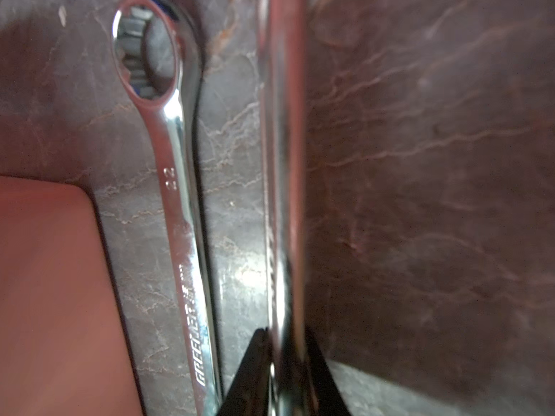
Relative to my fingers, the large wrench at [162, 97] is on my left.
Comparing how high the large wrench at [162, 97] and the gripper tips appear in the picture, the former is higher.
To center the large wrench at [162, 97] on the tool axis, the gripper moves 4 cm left and 8 cm up.
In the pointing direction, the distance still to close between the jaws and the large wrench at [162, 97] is 3 cm.
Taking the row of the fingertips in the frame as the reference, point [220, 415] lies below it.
